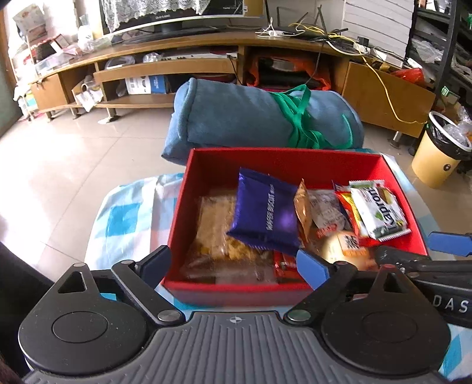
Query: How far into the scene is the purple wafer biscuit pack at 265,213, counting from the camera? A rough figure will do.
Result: approx. 9 in
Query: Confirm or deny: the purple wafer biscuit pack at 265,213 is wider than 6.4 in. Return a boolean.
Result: false
